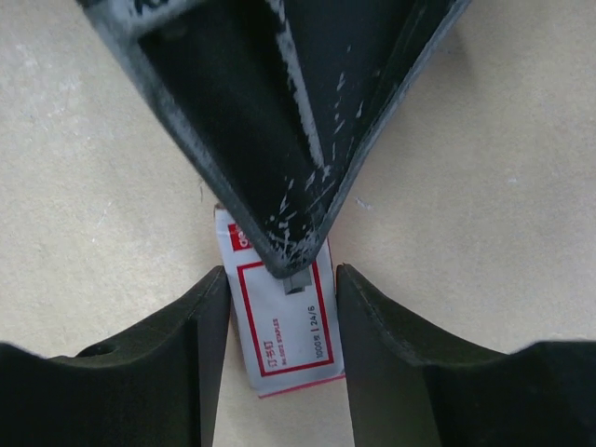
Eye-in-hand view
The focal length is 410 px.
Operator: So how far away from us is point [496, 243] in this picture?
Robot: 162 mm
Operator: So how far away from us is point [409, 21] in this picture?
Robot: 79 mm
Operator: So how far away from us is point [95, 194] in this picture?
Robot: 143 mm
Operator: So how far away from us is point [360, 393] in this picture?
Robot: 101 mm
Operator: So how far away from us is point [104, 143] in this picture?
Robot: 141 mm
Operator: So how far away from us is point [63, 178] in this picture?
Robot: 141 mm
Operator: How far would I have to move to get from point [315, 158] to point [360, 393] in a straight line?
Robot: 59 mm
